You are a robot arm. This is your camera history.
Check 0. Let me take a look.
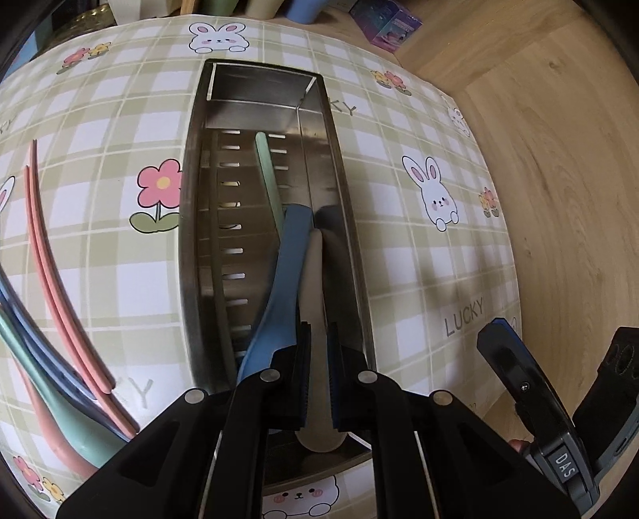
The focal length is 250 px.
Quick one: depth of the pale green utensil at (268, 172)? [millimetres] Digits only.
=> 165
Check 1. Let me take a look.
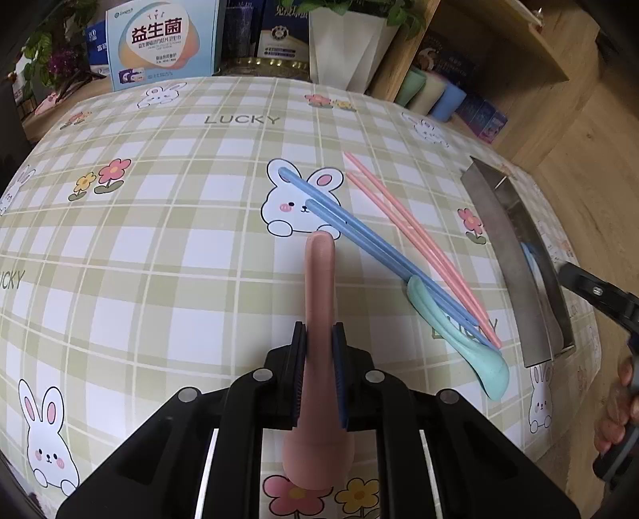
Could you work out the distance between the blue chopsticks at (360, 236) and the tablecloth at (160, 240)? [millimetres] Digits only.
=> 156
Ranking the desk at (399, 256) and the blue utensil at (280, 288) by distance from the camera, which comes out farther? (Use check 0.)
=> desk
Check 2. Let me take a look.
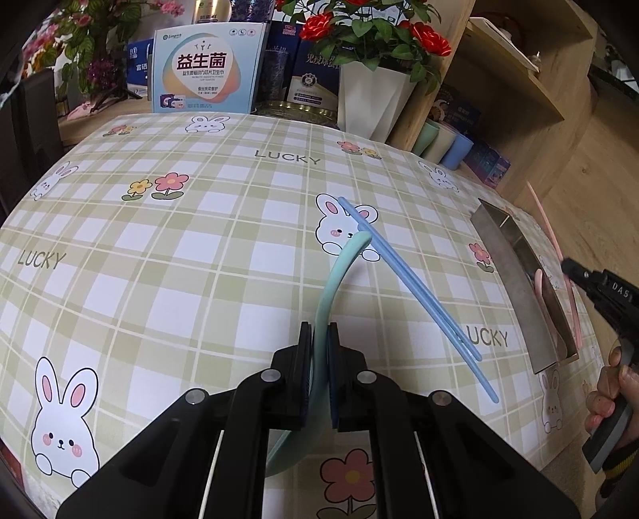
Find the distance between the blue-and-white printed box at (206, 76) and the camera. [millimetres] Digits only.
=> 390
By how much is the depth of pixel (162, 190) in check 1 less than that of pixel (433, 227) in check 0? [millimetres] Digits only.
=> 61
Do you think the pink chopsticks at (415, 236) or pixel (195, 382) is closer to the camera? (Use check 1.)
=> pixel (195, 382)
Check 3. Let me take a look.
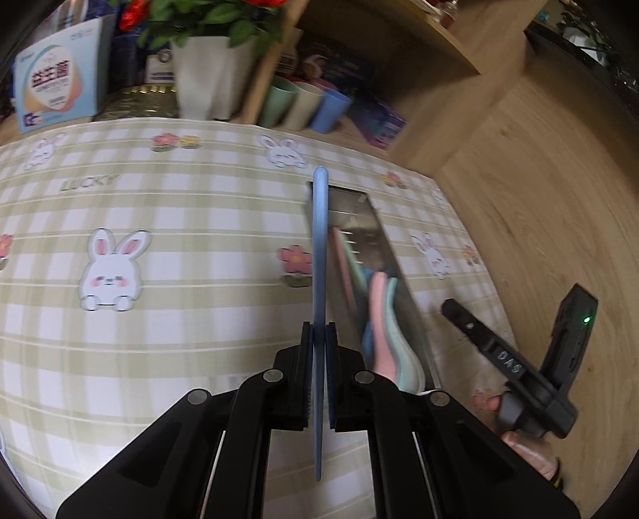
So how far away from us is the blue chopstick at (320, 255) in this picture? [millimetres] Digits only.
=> 103
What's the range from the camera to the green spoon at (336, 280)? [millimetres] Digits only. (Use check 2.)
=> 141
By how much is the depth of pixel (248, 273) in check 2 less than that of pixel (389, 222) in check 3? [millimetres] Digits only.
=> 221
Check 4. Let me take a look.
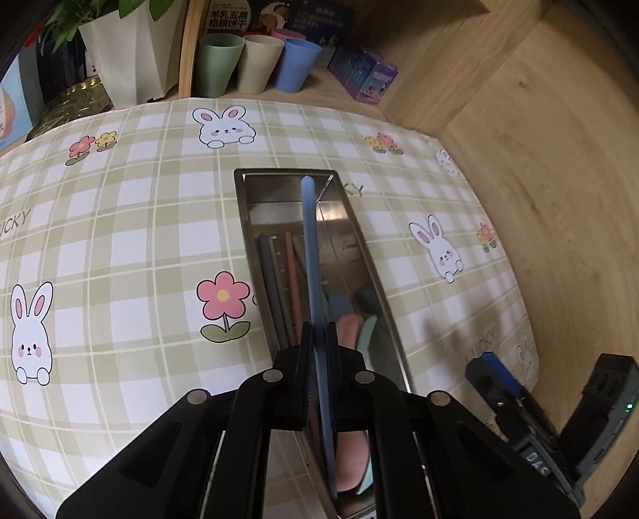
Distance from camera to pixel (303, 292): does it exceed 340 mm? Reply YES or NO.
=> NO
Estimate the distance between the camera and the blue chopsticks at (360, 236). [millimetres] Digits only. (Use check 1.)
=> 193
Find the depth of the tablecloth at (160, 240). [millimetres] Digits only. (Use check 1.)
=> 156
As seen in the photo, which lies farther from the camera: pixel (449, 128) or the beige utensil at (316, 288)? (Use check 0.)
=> pixel (449, 128)
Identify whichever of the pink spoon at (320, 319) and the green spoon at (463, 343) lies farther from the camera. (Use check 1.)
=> green spoon
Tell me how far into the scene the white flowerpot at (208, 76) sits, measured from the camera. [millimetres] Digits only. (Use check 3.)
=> 287
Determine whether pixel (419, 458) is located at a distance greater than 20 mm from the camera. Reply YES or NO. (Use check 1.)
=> YES
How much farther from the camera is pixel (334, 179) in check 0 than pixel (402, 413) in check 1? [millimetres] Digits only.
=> 87
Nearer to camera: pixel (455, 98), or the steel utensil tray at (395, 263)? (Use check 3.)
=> steel utensil tray at (395, 263)
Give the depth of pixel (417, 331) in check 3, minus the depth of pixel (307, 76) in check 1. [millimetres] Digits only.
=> -173
